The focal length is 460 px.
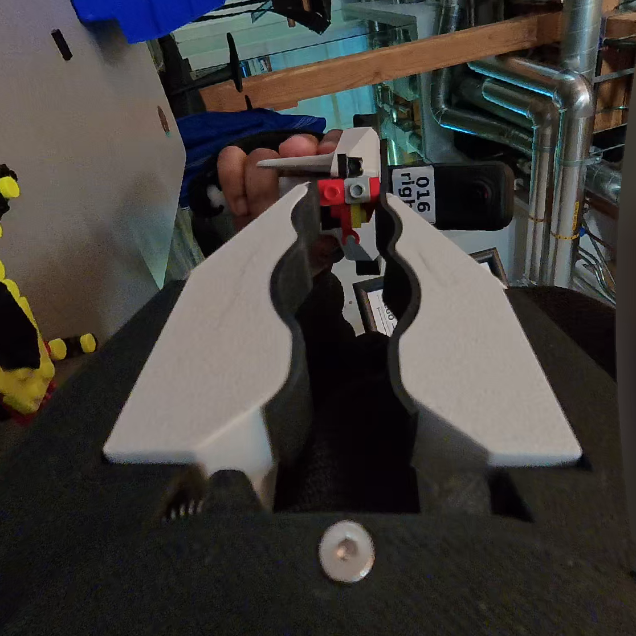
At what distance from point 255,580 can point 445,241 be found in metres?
0.076

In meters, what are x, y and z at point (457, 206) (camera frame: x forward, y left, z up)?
(0.290, -0.094, 0.076)

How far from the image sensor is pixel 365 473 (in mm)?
263

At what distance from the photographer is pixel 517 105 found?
2.714 m

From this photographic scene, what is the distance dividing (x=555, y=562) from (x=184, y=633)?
3.8cm

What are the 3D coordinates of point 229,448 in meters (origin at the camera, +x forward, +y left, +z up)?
(0.071, 0.012, -0.017)

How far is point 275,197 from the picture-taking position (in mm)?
255

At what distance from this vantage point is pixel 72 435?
0.239ft

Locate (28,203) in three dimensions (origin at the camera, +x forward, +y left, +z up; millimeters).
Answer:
(196, 119, 51)

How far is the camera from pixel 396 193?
307 mm

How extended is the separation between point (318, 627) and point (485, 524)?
21mm

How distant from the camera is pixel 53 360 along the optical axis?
183mm

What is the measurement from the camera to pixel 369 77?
2.635 meters

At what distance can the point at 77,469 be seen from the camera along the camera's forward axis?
0.069m

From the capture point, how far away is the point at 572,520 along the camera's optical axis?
0.060 metres
